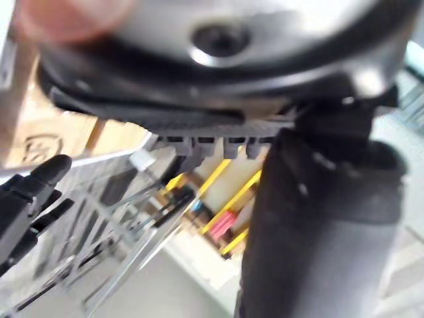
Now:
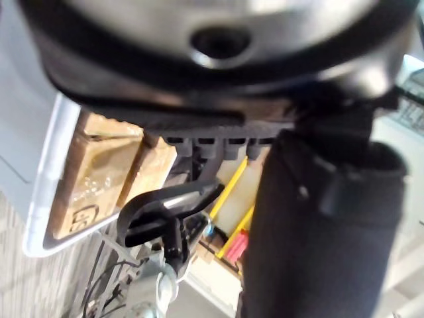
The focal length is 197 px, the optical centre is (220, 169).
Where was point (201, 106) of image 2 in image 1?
on the gripper
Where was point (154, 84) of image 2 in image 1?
on the gripper
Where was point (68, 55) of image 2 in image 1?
moved
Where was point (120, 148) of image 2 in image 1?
hidden
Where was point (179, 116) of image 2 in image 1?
on the gripper
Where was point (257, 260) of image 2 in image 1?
on the gripper
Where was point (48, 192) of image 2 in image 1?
out of view
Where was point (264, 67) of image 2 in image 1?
moved
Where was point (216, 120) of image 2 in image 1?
on the gripper
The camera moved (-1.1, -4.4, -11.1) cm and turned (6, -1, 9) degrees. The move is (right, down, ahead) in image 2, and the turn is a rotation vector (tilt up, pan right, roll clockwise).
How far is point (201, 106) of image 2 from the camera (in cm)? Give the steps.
Same point in image 1: it moves with the camera, so can't triangulate
Depth: about 5.4 cm
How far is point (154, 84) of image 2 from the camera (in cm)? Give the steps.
Same point in image 1: it moves with the camera, so can't triangulate
Depth: about 4.8 cm
